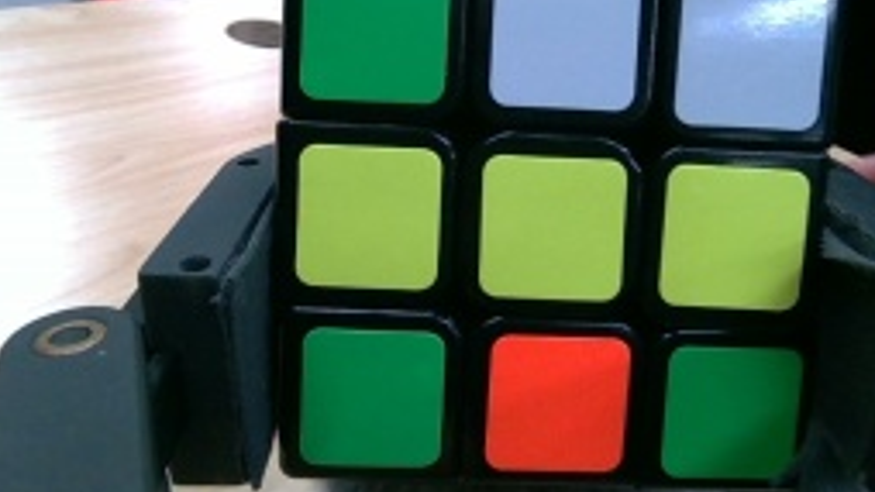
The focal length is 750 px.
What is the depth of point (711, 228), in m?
0.083
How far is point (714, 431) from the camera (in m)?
0.088
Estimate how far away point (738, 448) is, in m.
0.089
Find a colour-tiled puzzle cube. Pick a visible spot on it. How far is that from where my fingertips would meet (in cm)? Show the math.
Where the fingertips would meet: pixel (517, 195), depth ≈ 11.2 cm
Colour-tiled puzzle cube: pixel (556, 125), depth ≈ 8.3 cm
Ahead = object depth - fingertip depth = 8.3 - 11.2 = -2.9 cm
Right of the fingertips ≈ 0.2 cm
Down from the fingertips ≈ -0.8 cm
Distance = √(ahead² + right² + down²) = √((-2.9)² + 0.2² + (-0.8)²) = 3.0 cm
